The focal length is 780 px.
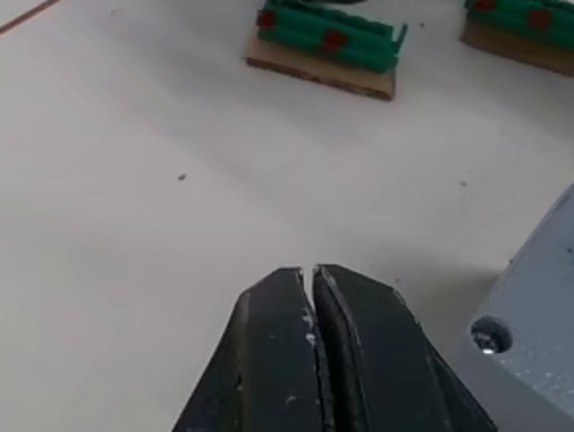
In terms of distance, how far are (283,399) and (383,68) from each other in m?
0.199

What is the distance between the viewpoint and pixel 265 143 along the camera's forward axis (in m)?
0.244

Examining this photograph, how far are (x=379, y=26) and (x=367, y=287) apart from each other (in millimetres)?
177

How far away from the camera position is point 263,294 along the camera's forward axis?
8.4 cm

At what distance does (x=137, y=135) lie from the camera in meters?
0.242

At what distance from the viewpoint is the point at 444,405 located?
0.224 feet

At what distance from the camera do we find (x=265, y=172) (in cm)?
23.7

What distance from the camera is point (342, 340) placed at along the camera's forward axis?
0.249ft

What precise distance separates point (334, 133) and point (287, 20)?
40 mm

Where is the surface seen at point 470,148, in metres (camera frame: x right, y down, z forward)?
(0.059, -0.022, 0.255)

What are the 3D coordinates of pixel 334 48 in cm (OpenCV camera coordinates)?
(1.5, -5.4, 25.3)

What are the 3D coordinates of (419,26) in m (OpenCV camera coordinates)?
(0.048, -0.069, 0.287)

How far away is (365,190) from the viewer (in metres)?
0.237

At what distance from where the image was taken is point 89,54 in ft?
0.849

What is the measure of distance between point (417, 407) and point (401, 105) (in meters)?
0.202

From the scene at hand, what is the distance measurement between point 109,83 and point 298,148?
2.62 inches

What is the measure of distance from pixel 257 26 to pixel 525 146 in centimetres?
9.7

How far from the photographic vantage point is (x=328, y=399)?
0.069 metres
